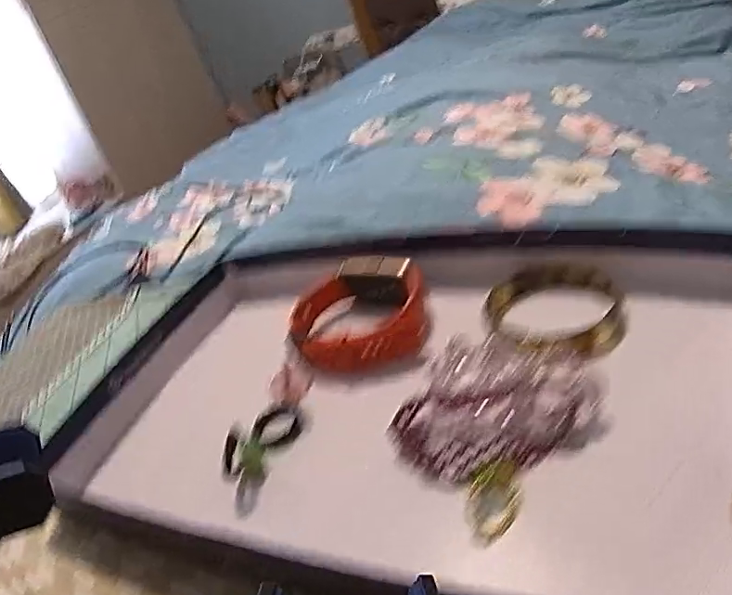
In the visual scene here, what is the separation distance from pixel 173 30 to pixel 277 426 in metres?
2.976

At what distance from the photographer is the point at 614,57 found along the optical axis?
1.132 m

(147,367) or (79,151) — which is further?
(79,151)

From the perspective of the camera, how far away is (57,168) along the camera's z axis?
2498 millimetres

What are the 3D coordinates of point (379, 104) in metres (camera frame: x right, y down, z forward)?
(0.028, -0.365, 1.024)

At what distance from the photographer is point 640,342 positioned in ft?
0.713

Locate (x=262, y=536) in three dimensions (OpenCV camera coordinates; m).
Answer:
(-0.038, 0.084, 0.189)

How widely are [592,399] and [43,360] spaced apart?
42.1cm

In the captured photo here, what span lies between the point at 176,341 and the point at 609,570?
261 millimetres

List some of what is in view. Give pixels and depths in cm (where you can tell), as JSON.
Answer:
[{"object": "green-stone ring", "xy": [250, 458]}, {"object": "orange smartwatch", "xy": [361, 323]}, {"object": "gold bangle", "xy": [556, 306]}, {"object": "blue floral duvet", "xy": [616, 123], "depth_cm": 71.9}, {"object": "dark-rimmed white box tray", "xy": [662, 560], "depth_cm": 13.5}]

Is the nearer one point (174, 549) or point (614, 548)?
point (614, 548)

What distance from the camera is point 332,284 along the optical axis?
298 millimetres

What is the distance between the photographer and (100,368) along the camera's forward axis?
14.19 inches

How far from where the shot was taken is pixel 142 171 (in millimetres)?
2519

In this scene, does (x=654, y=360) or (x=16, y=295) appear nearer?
(x=654, y=360)

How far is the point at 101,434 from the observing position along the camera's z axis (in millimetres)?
266

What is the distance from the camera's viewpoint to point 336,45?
8.131 ft

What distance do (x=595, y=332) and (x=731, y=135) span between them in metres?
0.663
